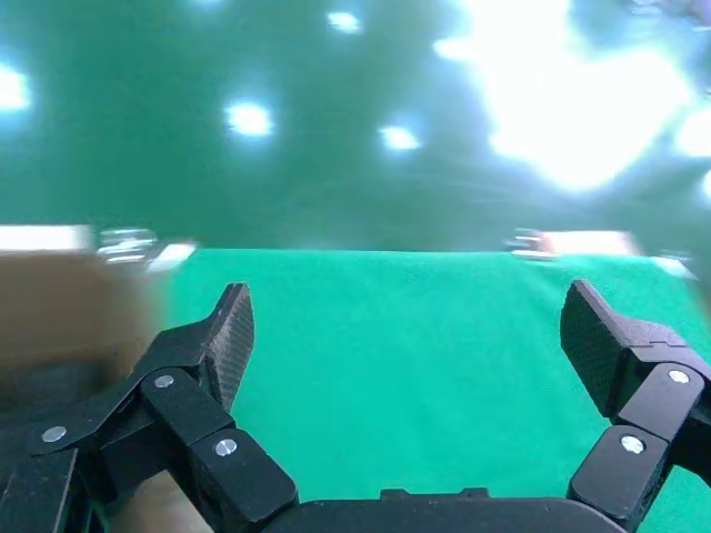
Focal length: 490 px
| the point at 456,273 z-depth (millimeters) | 652 |
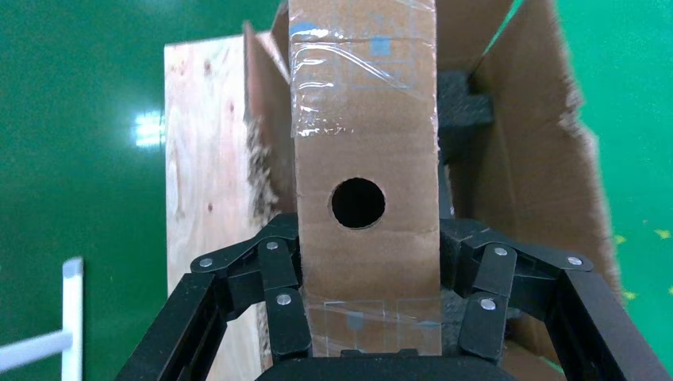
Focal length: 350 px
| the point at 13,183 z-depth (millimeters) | 1205 |
